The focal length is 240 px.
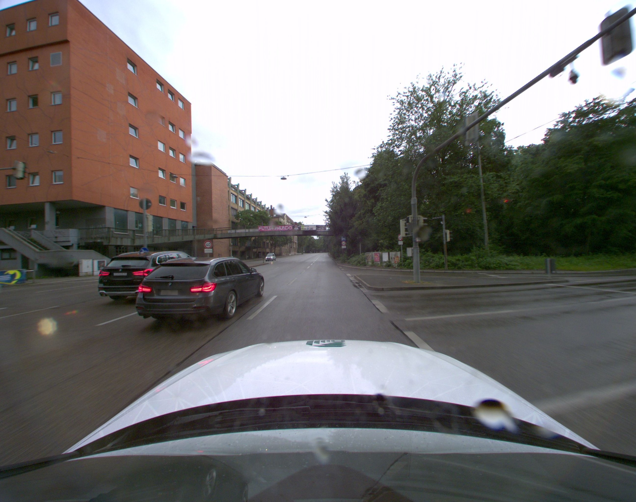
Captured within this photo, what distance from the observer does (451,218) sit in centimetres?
2487

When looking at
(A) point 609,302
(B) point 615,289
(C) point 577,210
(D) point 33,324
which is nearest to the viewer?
(D) point 33,324

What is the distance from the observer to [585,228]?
81.7ft

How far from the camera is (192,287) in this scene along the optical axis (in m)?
4.37

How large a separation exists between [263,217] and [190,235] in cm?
2926

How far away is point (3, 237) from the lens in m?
21.1

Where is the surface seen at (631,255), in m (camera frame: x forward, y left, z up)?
(24.10, -31.35, -0.54)

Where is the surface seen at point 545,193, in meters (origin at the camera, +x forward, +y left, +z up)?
(32.27, -30.26, 7.49)

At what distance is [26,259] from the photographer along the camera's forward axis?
868 inches

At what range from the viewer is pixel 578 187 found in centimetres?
2426

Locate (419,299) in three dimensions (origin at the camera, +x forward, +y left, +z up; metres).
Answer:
(7.61, -3.10, -1.59)

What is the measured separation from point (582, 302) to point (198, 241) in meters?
50.0

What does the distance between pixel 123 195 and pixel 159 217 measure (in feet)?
18.7

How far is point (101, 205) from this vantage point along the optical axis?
2612 centimetres

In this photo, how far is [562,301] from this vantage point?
7.27 m

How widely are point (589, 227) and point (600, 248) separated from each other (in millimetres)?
7827

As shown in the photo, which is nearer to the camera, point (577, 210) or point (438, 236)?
point (438, 236)

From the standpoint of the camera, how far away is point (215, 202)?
47.2m

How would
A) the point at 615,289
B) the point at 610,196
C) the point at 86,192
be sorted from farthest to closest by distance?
1. the point at 86,192
2. the point at 610,196
3. the point at 615,289

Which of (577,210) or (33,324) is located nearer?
(33,324)

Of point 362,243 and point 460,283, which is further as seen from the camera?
point 362,243

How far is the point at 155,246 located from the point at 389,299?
35.9 metres

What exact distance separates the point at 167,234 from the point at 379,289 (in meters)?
31.1
